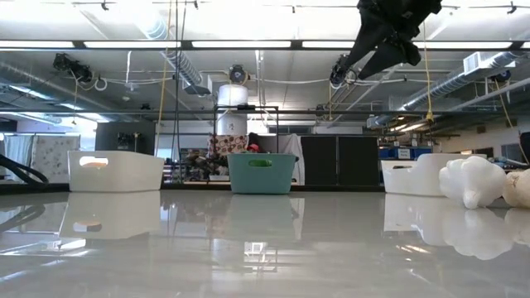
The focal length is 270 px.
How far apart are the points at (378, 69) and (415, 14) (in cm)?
9.0
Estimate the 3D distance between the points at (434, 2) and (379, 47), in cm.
9.6
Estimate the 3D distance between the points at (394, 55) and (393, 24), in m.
0.053
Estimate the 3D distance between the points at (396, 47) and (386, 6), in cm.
12.2
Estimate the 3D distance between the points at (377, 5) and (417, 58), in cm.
13.7
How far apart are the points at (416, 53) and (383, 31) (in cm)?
10.5
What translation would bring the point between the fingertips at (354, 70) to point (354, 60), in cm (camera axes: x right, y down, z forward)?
-0.8, -0.7, -2.9
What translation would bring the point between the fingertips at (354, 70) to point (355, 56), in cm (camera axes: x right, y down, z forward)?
-0.8, -1.2, -3.2
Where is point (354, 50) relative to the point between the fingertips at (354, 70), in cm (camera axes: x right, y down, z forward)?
-1.0, -2.3, -3.0
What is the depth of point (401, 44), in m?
0.445
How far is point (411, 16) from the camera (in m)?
0.384
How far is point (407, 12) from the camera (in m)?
0.389
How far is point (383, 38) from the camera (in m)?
0.392
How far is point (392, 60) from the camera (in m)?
0.442
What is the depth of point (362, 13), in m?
0.399
